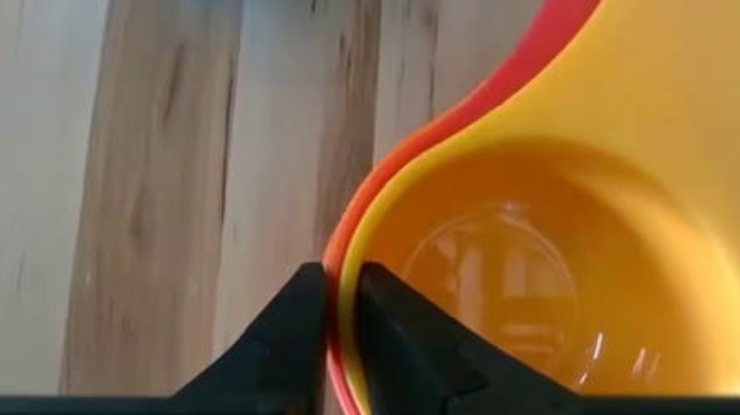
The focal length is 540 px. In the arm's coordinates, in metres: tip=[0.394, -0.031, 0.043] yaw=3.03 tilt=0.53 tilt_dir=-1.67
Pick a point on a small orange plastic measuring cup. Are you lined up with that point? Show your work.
Small orange plastic measuring cup: pixel (618, 189)
Spot straight below the gripper: (332, 291)
Offset right in the image ≈ 0.053 m
Offset up in the image ≈ 0.019 m
Image right, in the arm's axes = (cos(yaw), sin(yaw)) = (cos(3.03), sin(3.03)) = (-0.994, 0.111)
Image up, in the arm's axes = (-sin(yaw), cos(yaw)) = (-0.111, -0.994)
Move = offset right * image right + offset up * image up = 0.053 * (-0.994, 0.111) + 0.019 * (-0.111, -0.994) = (-0.055, -0.013) m
Goal = tip + move = (0.394, -0.031) + (-0.055, -0.013) = (0.339, -0.044) m
Length of the move = sqrt((-0.055)^2 + (-0.013)^2) = 0.057 m
Lined up (within 0.02 m)? 0.057 >= 0.02, so no
